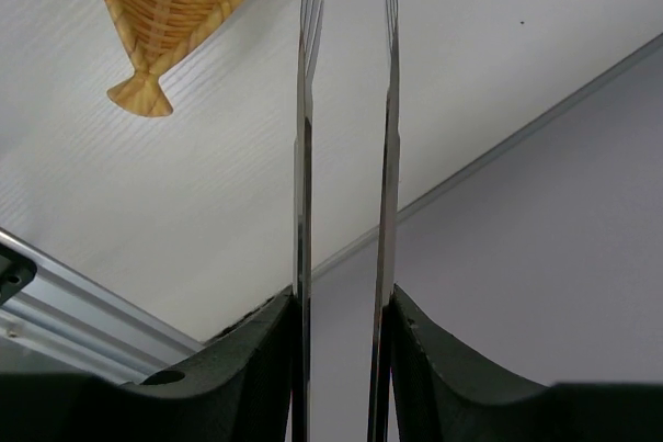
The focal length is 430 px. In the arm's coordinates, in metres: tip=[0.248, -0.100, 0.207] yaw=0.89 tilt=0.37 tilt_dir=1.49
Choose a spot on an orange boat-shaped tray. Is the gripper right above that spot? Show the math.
Orange boat-shaped tray: at (164, 10)
Spot straight below the gripper: (257, 98)
Offset right in the image: about -0.045 m
Offset up in the image: about 0.062 m
Image right, in the arm's axes = (cos(yaw), sin(yaw)) = (cos(0.89), sin(0.89)) = (0.629, 0.777)
Image up, in the arm's axes = (-sin(yaw), cos(yaw)) = (-0.777, 0.629)
Move = offset right * image right + offset up * image up = -0.045 * (0.629, 0.777) + 0.062 * (-0.777, 0.629) = (-0.076, 0.004) m
Goal = tip + move = (0.248, -0.100) + (-0.076, 0.004) = (0.172, -0.096) m
Distance to move = sqrt((-0.076)^2 + 0.004^2) = 0.076 m
Lined up (within 0.02 m)? 0.076 >= 0.02, so no
